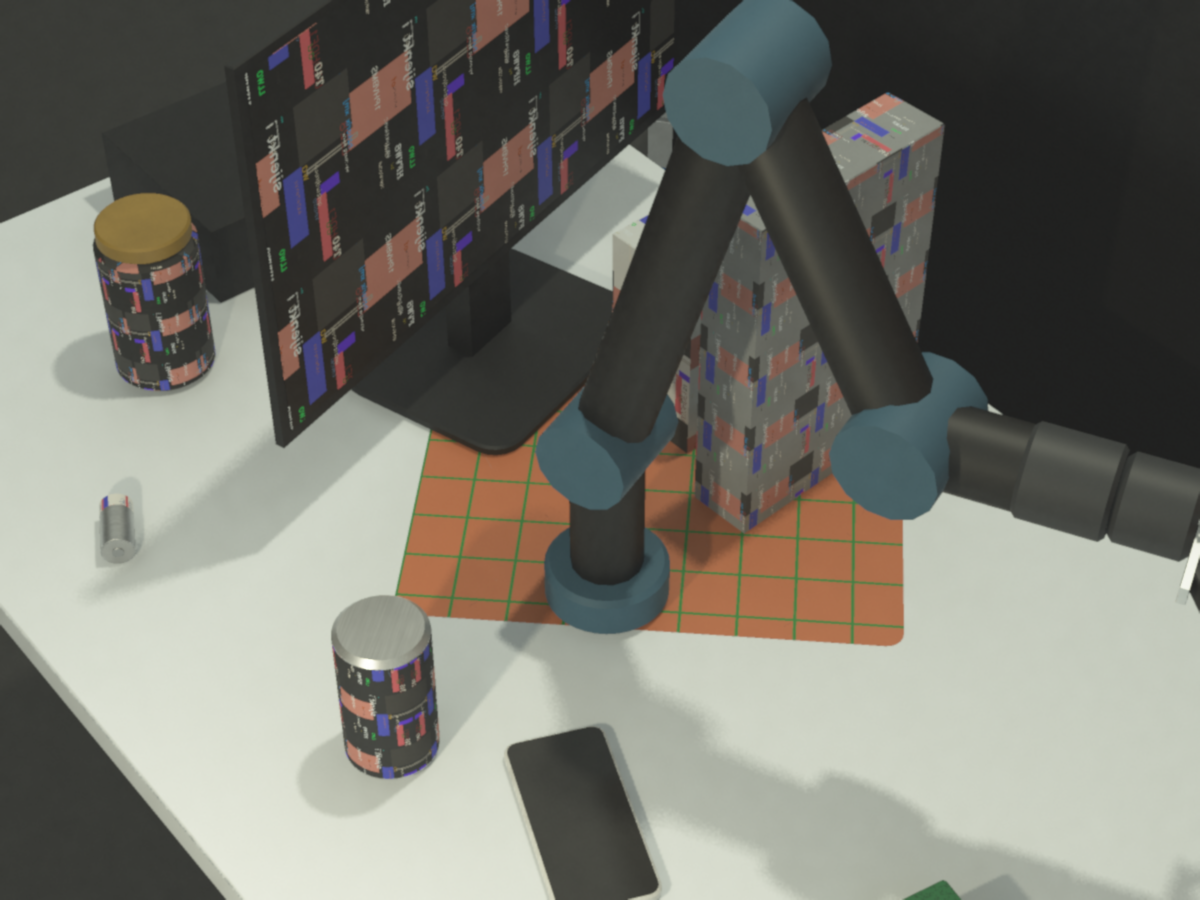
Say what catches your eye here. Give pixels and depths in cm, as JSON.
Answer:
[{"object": "can", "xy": [386, 686], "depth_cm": 148.0}, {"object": "battery", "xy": [117, 528], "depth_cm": 169.2}]

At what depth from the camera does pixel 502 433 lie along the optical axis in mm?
1790

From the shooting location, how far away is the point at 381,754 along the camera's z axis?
1527 mm

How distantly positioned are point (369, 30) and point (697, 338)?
352 mm

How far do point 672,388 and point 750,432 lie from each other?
125 mm

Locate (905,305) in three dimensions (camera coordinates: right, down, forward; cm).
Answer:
(23.1, -10.9, 171.2)

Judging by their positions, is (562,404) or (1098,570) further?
(562,404)

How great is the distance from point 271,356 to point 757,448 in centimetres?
36.2

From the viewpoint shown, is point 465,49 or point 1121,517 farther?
point 465,49

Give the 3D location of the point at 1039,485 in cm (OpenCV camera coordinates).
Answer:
(25.5, 2.1, 131.1)

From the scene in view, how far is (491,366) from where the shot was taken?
184.9cm

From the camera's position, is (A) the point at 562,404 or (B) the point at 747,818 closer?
(B) the point at 747,818

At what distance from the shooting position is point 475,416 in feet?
5.921

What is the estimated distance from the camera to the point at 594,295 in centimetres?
191.5

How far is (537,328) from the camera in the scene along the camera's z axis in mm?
1884

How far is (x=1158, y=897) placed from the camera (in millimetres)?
1479

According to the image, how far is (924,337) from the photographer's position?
2.343 meters

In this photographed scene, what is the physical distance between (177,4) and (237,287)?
2095mm
